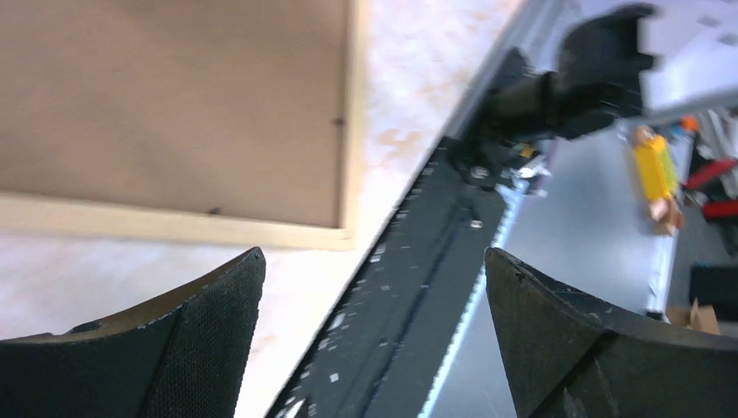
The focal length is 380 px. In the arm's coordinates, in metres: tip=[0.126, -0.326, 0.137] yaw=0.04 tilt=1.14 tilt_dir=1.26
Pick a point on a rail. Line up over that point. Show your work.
Rail: pixel (174, 225)
Where the gripper would land: (263, 261)
Gap right in the image ≈ -0.055 m
Gap up in the image ≈ 0.019 m
Image right, in the arm's axes = (cos(yaw), sin(yaw)) = (cos(0.04), sin(0.04)) = (0.999, 0.040)
Image up, in the arm's axes = (-sin(yaw), cos(yaw)) = (-0.040, 0.999)
Move = gap right * image right + gap up * image up = -0.055 * (0.999, 0.040) + 0.019 * (-0.040, 0.999) = (-0.056, 0.017) m
New position = tip + move = (0.126, -0.326) + (-0.056, 0.017) = (0.070, -0.309) m
Length of the move = sqrt((-0.056)^2 + 0.017^2) = 0.059 m
Lined up to begin with (within 0.02 m)? 0.059 >= 0.02, so no
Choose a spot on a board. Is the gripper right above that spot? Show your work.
Board: pixel (174, 96)
Where the gripper would land: (263, 261)
Gap right in the image ≈ -0.061 m
Gap up in the image ≈ 0.097 m
Image right, in the arm's axes = (cos(yaw), sin(yaw)) = (cos(0.04), sin(0.04)) = (0.999, 0.040)
Image up, in the arm's axes = (-sin(yaw), cos(yaw)) = (-0.040, 0.999)
Move = gap right * image right + gap up * image up = -0.061 * (0.999, 0.040) + 0.097 * (-0.040, 0.999) = (-0.065, 0.094) m
New position = tip + move = (0.126, -0.326) + (-0.065, 0.094) = (0.061, -0.232) m
Length of the move = sqrt((-0.065)^2 + 0.094^2) = 0.114 m
Lined up (within 0.02 m)? 0.114 >= 0.02, so no
